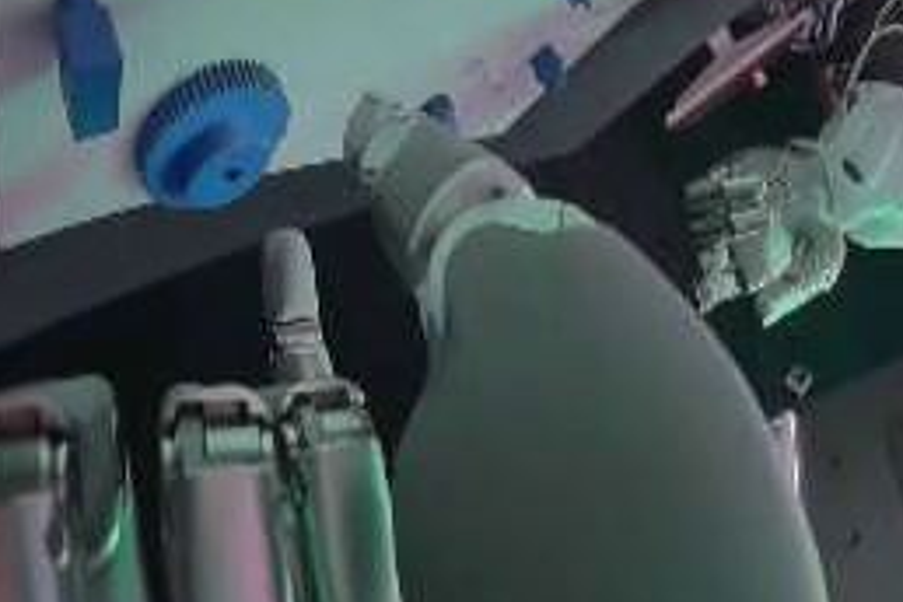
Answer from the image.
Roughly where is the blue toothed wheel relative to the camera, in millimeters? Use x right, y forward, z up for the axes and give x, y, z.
(-68, 148, 57)

